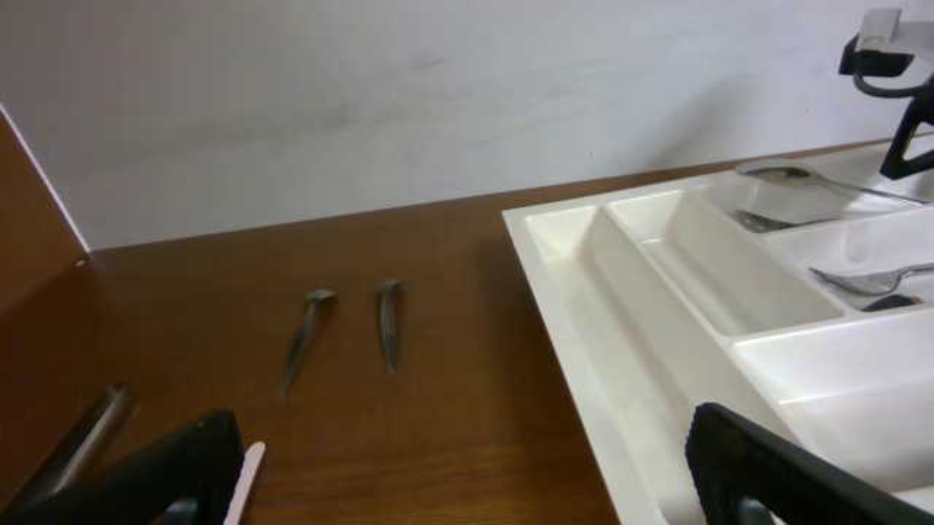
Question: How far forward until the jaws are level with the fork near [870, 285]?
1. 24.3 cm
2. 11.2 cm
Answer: 1

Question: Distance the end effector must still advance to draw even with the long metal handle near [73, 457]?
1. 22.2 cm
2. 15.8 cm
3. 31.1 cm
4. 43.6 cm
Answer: 2

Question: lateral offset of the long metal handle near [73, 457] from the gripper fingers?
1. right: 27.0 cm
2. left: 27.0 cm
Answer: 2

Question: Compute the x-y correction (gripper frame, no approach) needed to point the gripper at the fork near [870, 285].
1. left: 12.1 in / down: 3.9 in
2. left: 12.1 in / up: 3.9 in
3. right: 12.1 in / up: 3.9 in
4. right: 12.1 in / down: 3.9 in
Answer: 4

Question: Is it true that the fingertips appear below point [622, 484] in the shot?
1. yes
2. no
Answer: 2

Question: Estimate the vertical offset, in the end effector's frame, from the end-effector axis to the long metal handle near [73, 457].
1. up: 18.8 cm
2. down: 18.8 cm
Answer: 2

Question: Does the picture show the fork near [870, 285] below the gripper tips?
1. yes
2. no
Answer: 2

